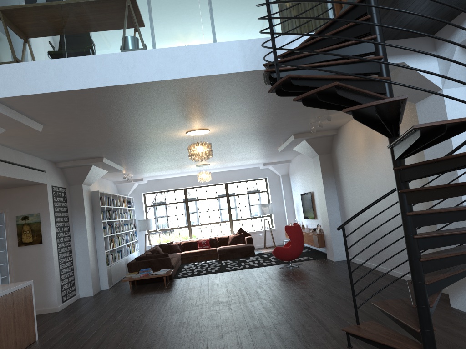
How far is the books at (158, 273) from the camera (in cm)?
934.8
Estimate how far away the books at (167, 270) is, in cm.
970.1
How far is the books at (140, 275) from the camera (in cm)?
933.0
